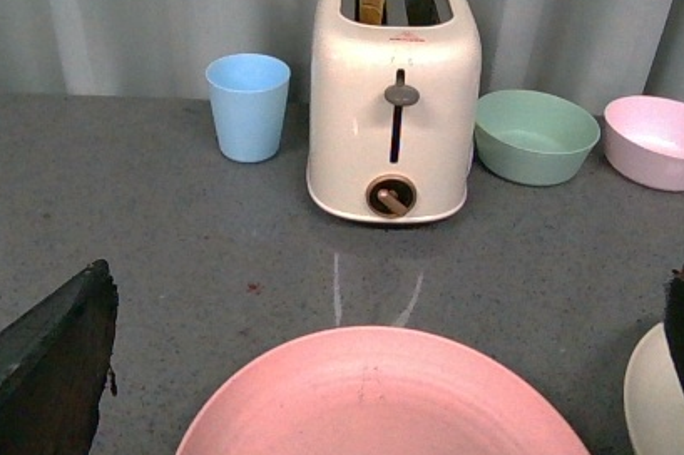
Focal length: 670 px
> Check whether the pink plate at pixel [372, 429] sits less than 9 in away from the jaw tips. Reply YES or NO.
NO
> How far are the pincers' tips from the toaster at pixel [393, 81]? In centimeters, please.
38.5
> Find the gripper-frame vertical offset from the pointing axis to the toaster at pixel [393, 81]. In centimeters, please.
13.0 down
